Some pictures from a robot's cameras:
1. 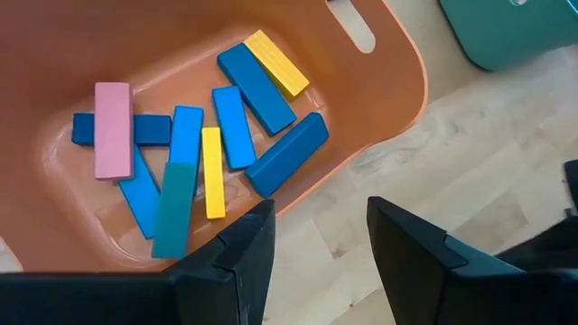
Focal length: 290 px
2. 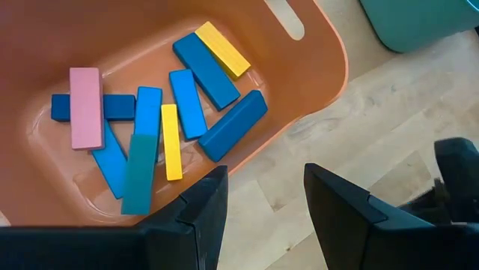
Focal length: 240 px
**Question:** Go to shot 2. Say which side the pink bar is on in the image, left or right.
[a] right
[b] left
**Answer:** [b] left

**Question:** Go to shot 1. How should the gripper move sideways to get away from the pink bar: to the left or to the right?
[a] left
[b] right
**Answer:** [b] right

